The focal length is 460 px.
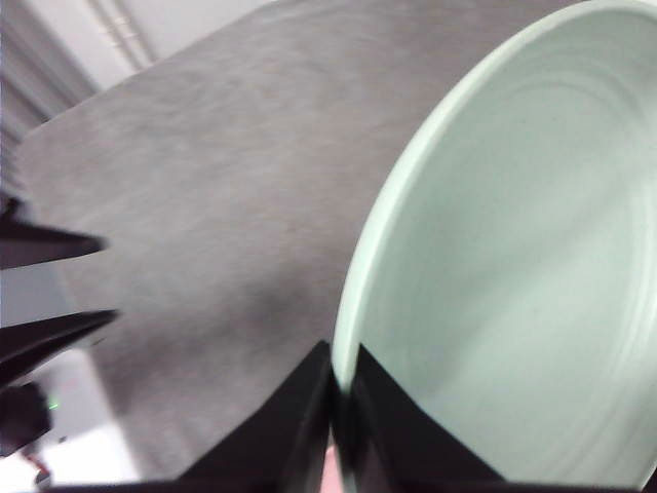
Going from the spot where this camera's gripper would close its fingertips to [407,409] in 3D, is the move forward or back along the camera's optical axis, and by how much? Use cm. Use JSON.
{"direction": "back", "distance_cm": 3.8}

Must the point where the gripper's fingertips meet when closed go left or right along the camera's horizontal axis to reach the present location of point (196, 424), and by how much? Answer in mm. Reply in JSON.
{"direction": "left", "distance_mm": 136}

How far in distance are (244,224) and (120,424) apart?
238mm

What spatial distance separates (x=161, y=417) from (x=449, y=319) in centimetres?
38.7

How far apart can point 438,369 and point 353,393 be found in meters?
0.075

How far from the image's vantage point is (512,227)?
0.164 metres

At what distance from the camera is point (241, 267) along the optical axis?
1.668 ft

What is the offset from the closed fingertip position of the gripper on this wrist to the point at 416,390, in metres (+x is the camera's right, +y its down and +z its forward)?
(0.026, 0.020, 0.036)

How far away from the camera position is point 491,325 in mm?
175

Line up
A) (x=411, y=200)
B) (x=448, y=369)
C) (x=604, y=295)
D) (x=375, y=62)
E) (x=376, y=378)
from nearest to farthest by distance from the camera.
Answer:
(x=376, y=378), (x=411, y=200), (x=448, y=369), (x=604, y=295), (x=375, y=62)

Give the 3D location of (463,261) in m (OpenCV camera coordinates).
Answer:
(0.043, 0.006, 0.158)

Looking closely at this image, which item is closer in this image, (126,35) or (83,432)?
(83,432)

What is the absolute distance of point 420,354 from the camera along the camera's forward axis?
0.158m

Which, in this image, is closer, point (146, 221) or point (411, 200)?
point (411, 200)

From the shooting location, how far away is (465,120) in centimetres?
12.8

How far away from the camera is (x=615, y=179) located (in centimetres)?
18.1

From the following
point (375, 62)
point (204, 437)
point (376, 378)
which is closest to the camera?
point (376, 378)

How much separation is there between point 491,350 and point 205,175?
0.460 metres

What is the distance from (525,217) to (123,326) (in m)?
0.454

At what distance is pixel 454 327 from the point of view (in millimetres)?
165

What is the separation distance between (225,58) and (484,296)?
578 millimetres

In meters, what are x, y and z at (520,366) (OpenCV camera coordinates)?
(0.073, 0.048, 0.184)

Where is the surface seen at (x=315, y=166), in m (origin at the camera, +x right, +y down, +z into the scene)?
(-0.025, -0.093, 0.549)

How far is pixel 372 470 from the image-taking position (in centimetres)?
8.3

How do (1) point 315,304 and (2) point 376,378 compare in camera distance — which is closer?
(2) point 376,378

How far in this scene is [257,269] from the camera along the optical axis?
50.5 cm

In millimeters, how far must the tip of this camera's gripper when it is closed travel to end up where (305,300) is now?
364
